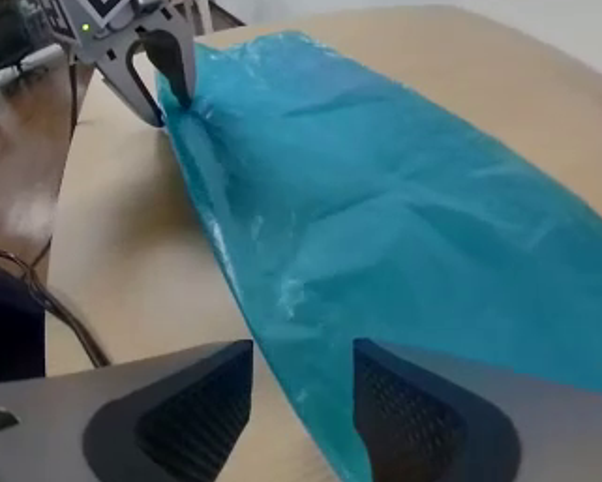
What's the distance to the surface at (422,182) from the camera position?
218mm
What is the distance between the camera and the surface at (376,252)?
184mm
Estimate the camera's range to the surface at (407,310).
162mm
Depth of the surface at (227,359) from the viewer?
88mm
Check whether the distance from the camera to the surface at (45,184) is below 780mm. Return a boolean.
false
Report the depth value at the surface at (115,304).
173mm
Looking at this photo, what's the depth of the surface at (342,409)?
135mm
